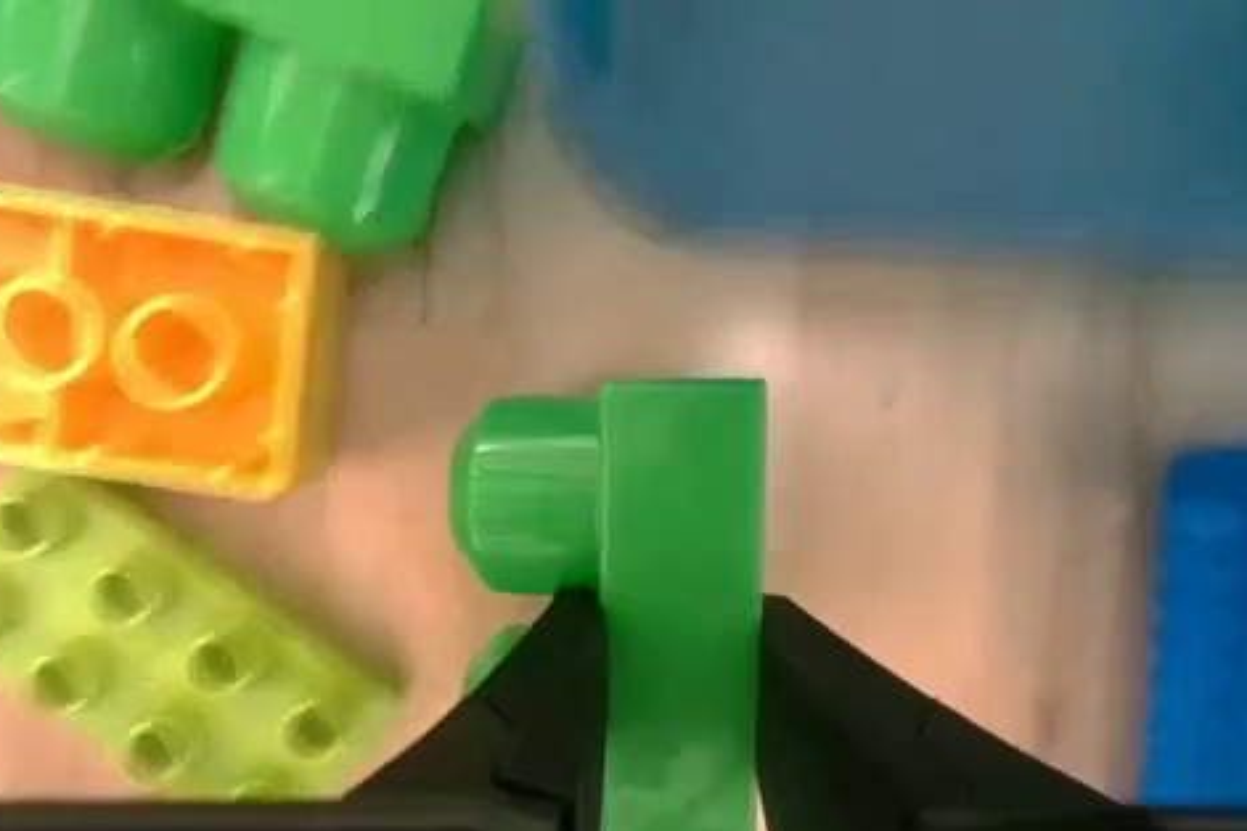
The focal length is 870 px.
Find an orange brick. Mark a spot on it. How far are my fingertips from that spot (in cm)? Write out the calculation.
Where the fingertips would meet: pixel (680, 629), depth ≈ 10.9 cm
Orange brick: pixel (35, 326), depth ≈ 10.2 cm
Ahead = object depth - fingertip depth = 10.2 - 10.9 = -0.7 cm
Right of the fingertips ≈ -7.7 cm
Down from the fingertips ≈ -3.7 cm
Distance = √(ahead² + right² + down²) = √((-0.7)² + (-7.7)² + (-3.7)²) = 8.6 cm
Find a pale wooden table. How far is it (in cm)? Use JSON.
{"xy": [467, 318], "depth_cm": 12.3}
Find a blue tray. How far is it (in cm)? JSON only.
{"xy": [1020, 109], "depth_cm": 12.0}
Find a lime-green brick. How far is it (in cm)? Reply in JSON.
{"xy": [154, 670], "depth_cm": 11.8}
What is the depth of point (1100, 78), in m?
0.120
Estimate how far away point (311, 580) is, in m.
0.128
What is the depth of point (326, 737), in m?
0.121
